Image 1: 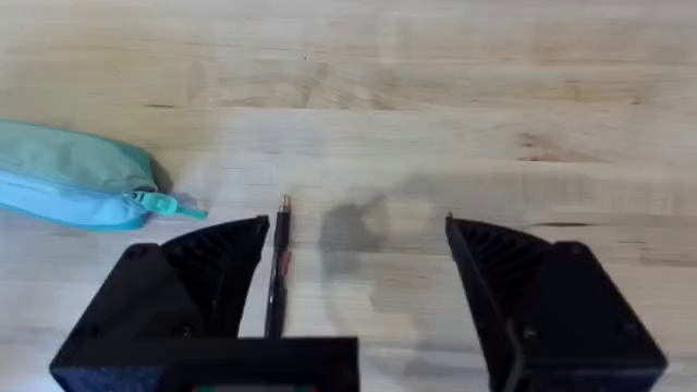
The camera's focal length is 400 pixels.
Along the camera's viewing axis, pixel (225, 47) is 404mm out.
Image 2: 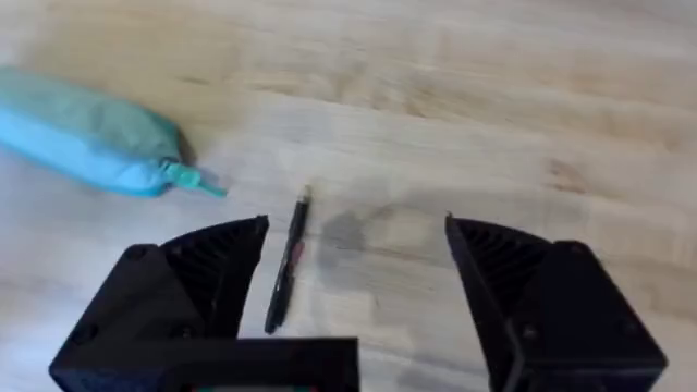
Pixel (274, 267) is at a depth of 388mm.
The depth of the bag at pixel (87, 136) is 315mm.
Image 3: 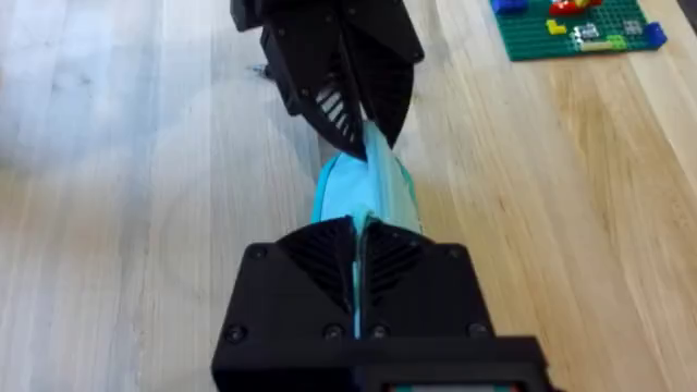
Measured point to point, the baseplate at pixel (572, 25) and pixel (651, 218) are 207mm apart.
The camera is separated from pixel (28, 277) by 290mm.
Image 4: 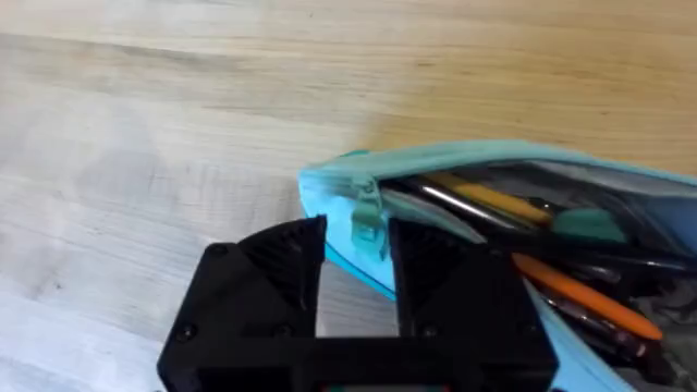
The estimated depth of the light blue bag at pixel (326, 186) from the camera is 219mm.
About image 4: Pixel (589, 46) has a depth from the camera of 267mm.
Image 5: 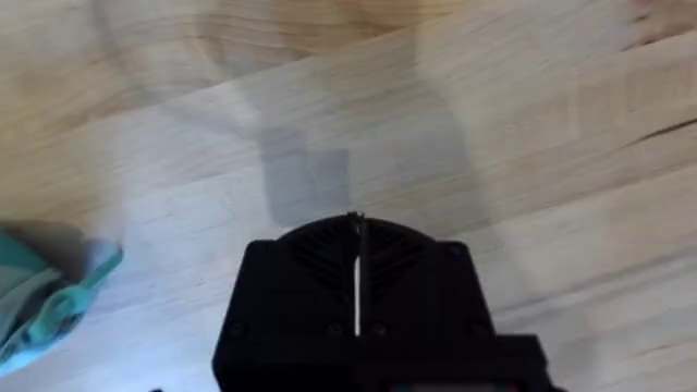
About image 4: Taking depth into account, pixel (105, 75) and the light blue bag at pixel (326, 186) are 265mm apart.
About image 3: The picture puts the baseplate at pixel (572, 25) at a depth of 407mm.
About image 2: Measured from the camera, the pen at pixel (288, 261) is 383mm away.
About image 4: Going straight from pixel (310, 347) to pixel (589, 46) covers 274mm.
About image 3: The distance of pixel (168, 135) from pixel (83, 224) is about 95mm.
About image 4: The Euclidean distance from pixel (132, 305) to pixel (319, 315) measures 150mm.
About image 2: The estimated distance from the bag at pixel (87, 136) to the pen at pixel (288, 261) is 197mm.
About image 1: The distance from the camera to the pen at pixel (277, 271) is 382mm.
